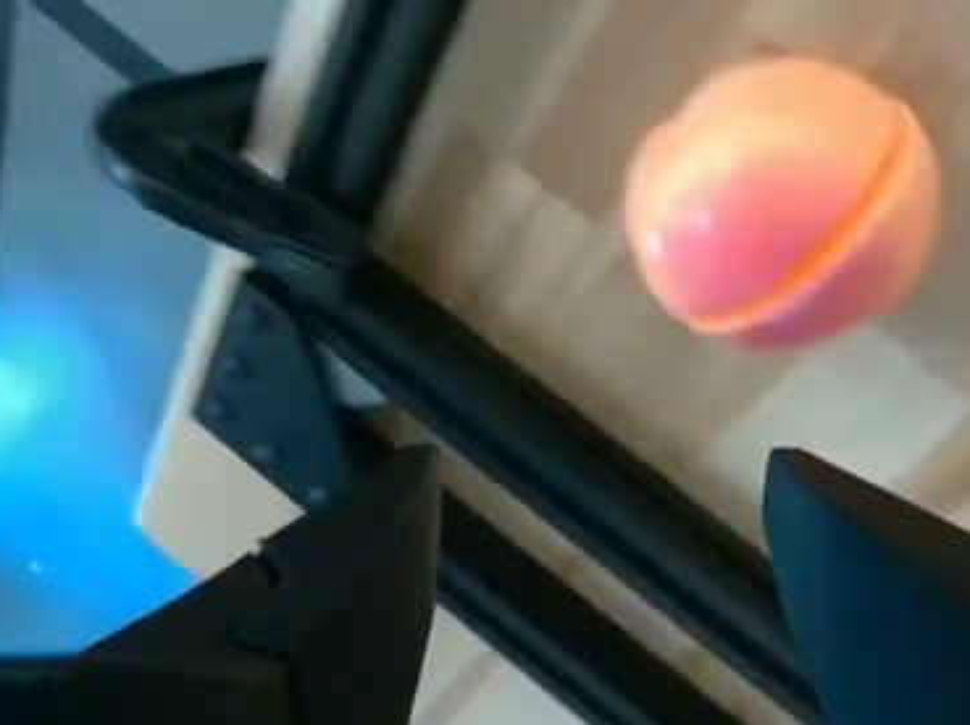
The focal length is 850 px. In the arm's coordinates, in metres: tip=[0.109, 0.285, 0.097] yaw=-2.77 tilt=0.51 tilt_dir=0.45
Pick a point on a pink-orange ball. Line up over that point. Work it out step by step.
Pink-orange ball: pixel (784, 200)
Where the gripper would land: (756, 312)
Error right in the image ≈ 0.002 m
Error up in the image ≈ 0.022 m
Image right, in the arm's axes = (cos(yaw), sin(yaw)) = (cos(-2.77), sin(-2.77)) = (-0.932, -0.363)
Image up, in the arm's axes = (-sin(yaw), cos(yaw)) = (0.363, -0.932)
Move = error right * image right + error up * image up = 0.002 * (-0.932, -0.363) + 0.022 * (0.363, -0.932) = (0.006, -0.021) m
Goal = tip + move = (0.109, 0.285) + (0.006, -0.021) = (0.115, 0.264) m
Length of the move = sqrt(0.006^2 + (-0.021)^2) = 0.022 m
Lined up before moving (within 0.02 m)? 0.022 >= 0.02, so no
